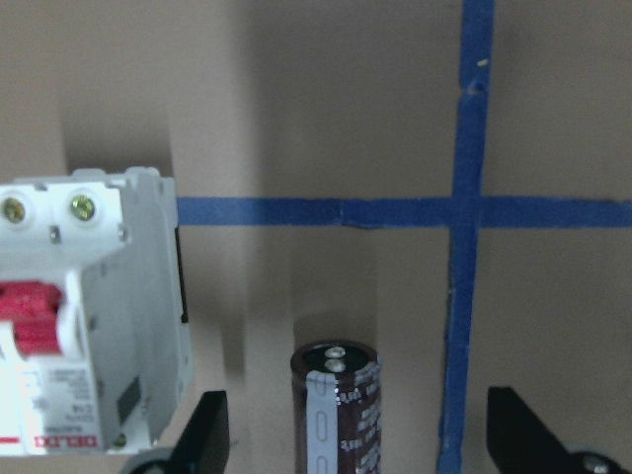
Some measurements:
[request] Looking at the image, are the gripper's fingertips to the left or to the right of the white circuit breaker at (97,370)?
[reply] Right.
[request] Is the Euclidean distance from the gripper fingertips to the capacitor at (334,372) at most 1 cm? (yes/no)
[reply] No.
